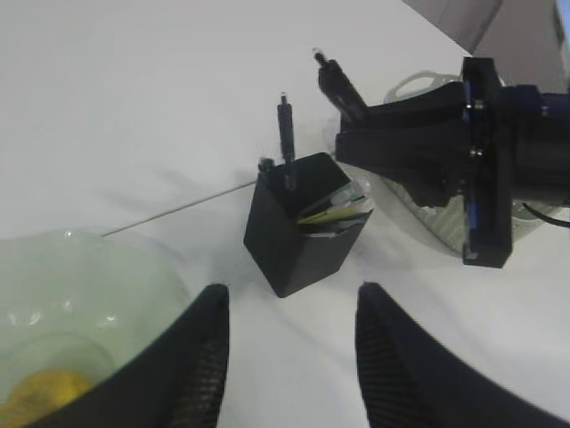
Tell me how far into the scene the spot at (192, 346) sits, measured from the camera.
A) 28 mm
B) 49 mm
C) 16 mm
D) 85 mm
D)
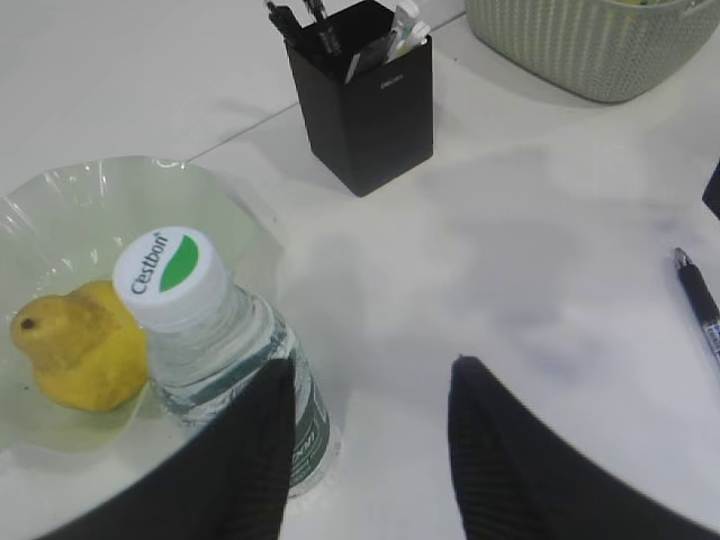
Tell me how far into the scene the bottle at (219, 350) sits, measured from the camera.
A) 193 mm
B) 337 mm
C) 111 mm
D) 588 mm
A)
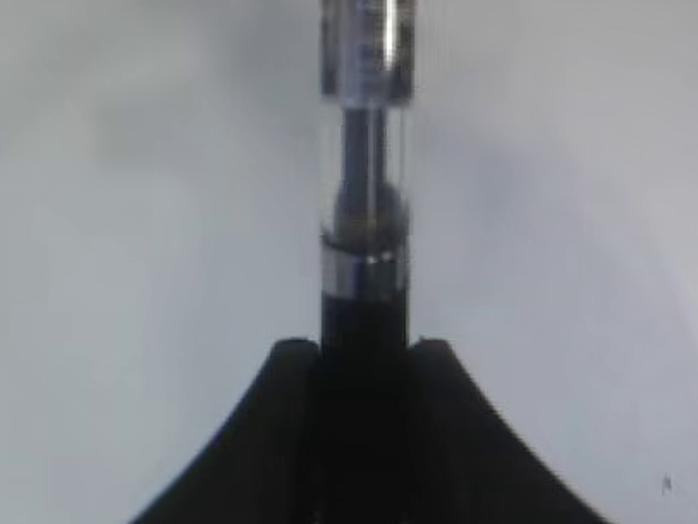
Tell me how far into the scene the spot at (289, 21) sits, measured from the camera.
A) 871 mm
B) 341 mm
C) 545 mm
B)
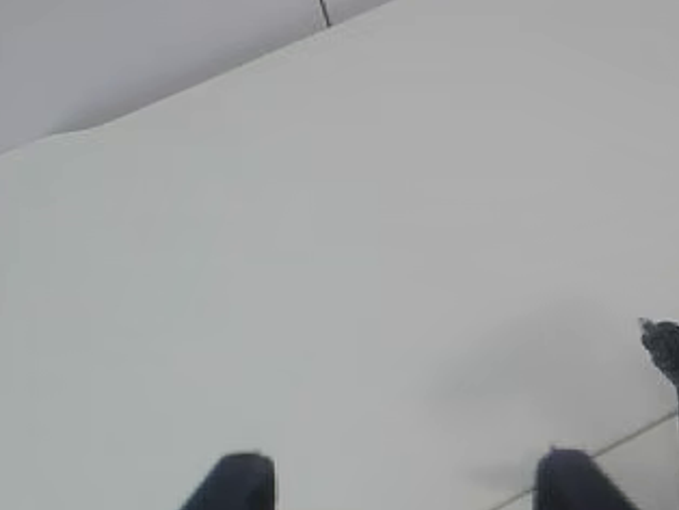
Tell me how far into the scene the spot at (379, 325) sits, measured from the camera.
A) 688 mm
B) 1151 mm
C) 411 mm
A)
